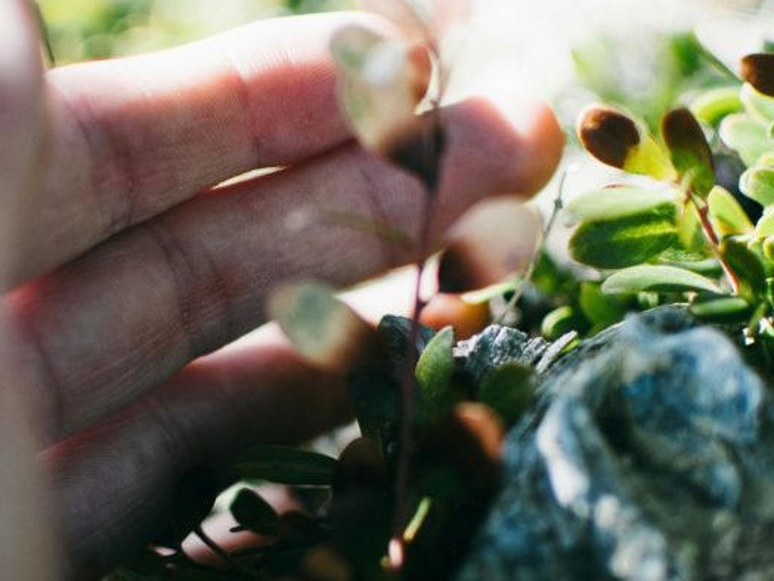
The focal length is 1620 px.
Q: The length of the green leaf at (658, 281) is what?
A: 24 mm
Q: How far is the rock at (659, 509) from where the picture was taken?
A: 280 mm
